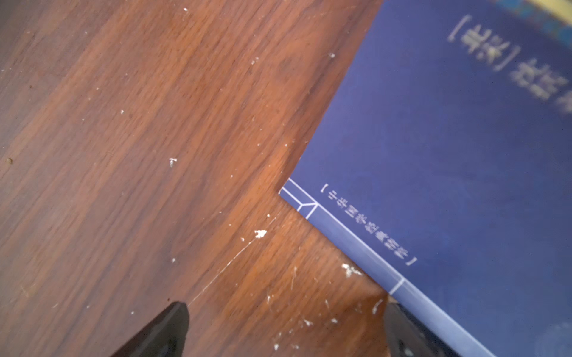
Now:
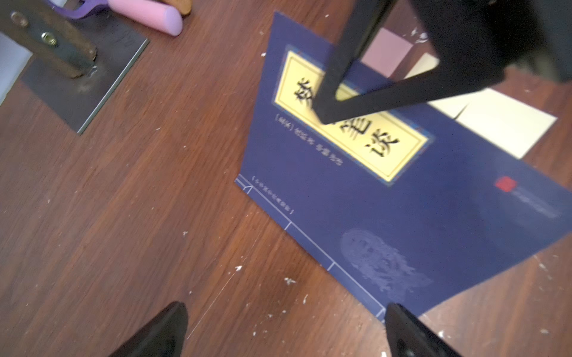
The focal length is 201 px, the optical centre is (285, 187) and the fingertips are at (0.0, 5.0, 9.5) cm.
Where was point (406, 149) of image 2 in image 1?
out of view
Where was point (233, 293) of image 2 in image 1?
[246, 274]
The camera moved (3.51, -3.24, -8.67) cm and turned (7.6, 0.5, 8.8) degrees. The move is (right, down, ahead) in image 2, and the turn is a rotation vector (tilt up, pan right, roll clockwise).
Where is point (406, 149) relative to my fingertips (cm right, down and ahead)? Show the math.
Same point in image 1: out of view, so can't triangulate
Estimated depth ~ 11.2 cm
Right of the camera = (x - centre x) * depth / focal length = (406 - 285) * 11.2 / 201 = 6.7 cm
Down from the camera = (y - centre y) * depth / focal length = (149 - 187) * 11.2 / 201 = -2.1 cm
From the fingertips = (right, down, depth) - fingertips = (6.7, -2.1, 11.2) - (0.0, 5.0, 9.5) = (6.7, -7.1, 1.7) cm
Is that point where the fingertips would close? no
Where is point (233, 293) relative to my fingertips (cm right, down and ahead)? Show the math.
Same point in image 1: (246, 274)
Lens distortion: small
Without the rotation = (246, 274) rotated by (-7.6, -0.5, -8.8) degrees = (258, 314)
Shift in x = 258 - 233 = 25 px
Pixels from centre = 258 - 285 = -27 px
Depth = (focal length * move right - pixels from centre * move ahead) / shift = (201 * 3.51 - (-27) * (-8.67)) / 25 = (705.51 - 234.09) / 25 = 471.42 / 25 = 18.9 cm
Right of the camera ~ -4.9 cm
Down from the camera ~ 9.3 cm
From the fingertips = (right, down, depth) - fingertips = (-4.9, 9.3, 18.9) - (0.0, 5.0, 9.5) = (-4.9, 4.3, 9.4) cm
Is that point where the fingertips would close? no
